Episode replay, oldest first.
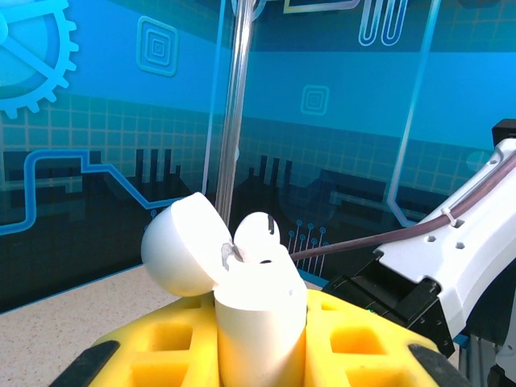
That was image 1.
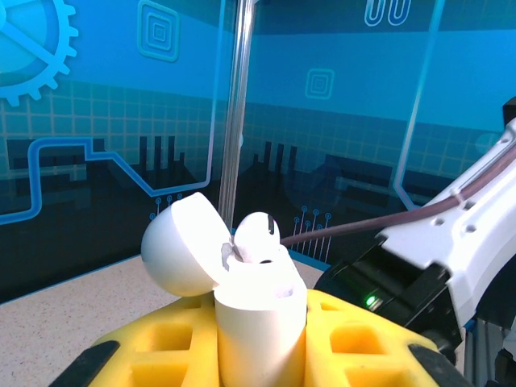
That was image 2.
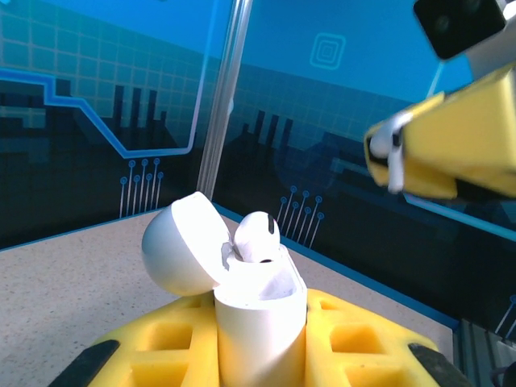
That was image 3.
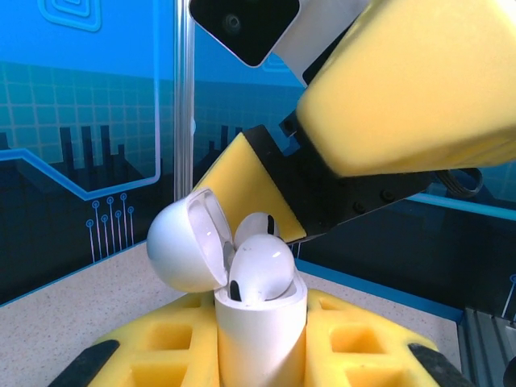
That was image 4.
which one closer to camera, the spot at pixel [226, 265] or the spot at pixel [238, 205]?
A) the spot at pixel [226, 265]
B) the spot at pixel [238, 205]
A
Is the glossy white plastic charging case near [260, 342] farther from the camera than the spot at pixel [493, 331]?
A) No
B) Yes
A
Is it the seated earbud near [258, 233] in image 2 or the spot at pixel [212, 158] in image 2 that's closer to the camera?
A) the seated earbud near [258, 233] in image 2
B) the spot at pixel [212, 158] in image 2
A
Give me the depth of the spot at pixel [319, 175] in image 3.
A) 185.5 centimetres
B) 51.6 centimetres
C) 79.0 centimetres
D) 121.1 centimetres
C
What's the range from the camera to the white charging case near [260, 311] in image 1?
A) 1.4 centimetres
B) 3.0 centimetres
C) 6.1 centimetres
C
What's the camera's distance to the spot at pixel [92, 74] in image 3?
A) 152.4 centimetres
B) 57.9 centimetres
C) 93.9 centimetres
B
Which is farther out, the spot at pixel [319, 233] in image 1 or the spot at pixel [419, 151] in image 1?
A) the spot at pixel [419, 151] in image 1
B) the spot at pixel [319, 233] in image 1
B
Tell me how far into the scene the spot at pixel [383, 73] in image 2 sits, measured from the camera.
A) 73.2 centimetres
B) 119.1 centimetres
A
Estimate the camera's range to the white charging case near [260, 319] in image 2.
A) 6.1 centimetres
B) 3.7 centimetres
A
